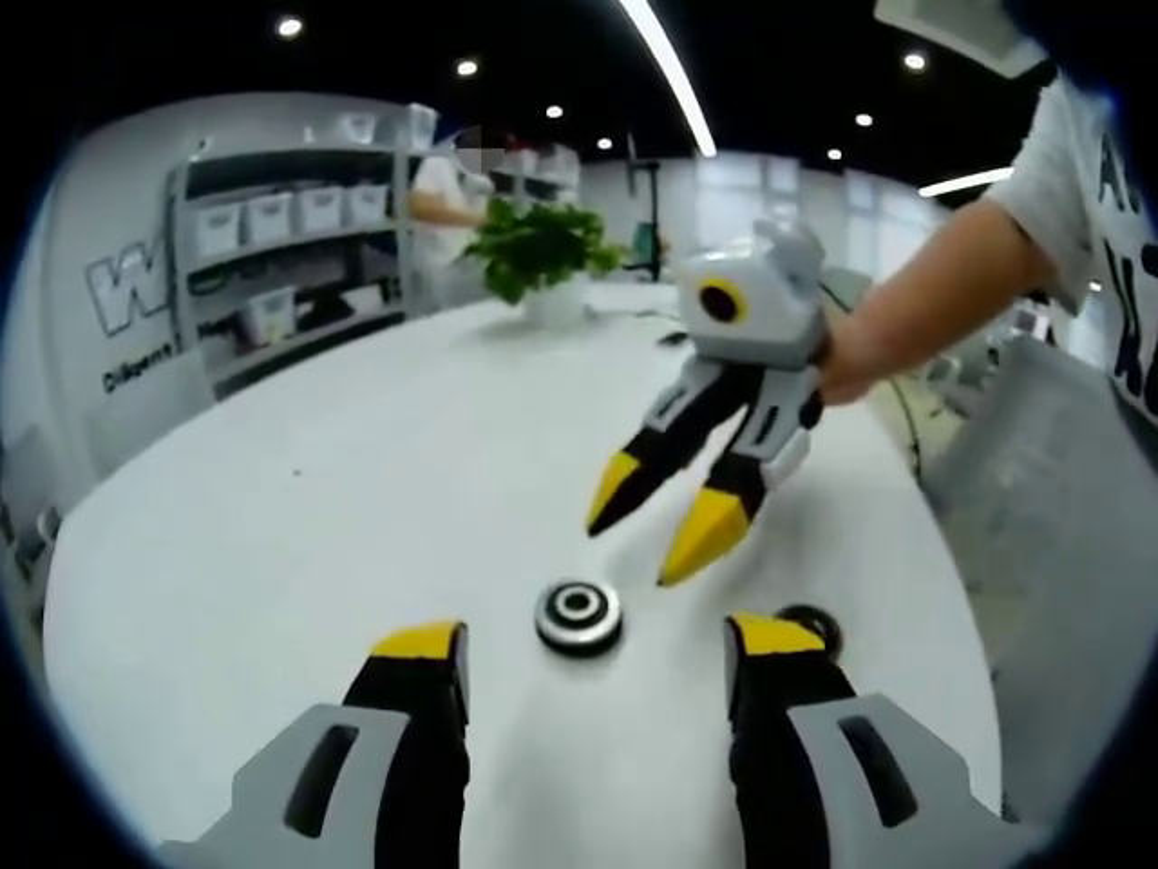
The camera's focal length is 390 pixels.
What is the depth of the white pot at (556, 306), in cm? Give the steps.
Physical size ≈ 13.6 cm
Edge pixels: (526, 317), (585, 298)
Size in pixels = √((585 − 526)² + (317 − 298)²) = 62 px
Depth = focal length × physical size / size in pixels = 390 × 13.6 / 62 = 85.5 cm
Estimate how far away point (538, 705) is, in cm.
14.2
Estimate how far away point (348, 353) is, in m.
0.777
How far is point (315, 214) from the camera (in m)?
1.366
